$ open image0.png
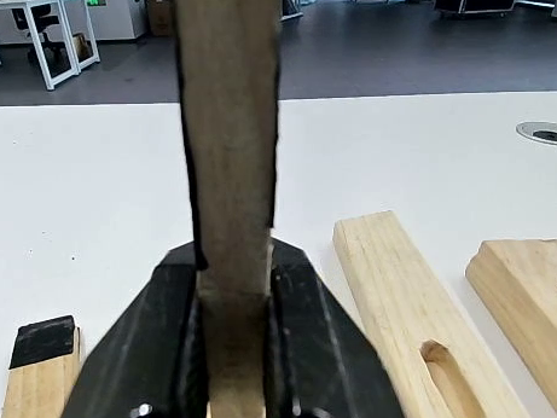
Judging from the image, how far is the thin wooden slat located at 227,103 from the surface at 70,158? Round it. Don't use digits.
Fourteen inches
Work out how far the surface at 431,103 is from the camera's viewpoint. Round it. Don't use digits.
Eighteen inches
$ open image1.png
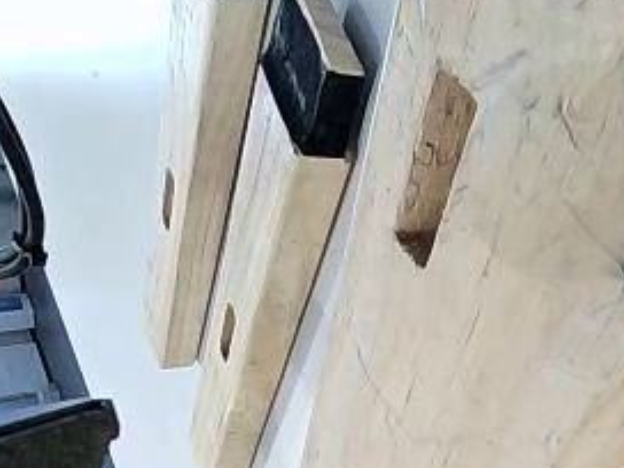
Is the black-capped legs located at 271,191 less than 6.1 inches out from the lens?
Nope
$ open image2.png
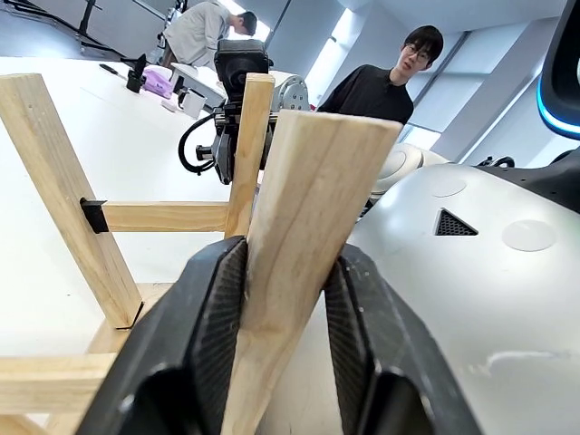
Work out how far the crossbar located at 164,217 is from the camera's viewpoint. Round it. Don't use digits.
Eight inches
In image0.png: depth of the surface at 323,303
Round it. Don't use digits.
Three inches
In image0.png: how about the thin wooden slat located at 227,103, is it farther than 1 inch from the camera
Yep
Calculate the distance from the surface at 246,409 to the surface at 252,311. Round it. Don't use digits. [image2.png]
Two inches
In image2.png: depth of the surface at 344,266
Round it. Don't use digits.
Three inches
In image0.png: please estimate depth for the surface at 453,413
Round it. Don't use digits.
Five inches
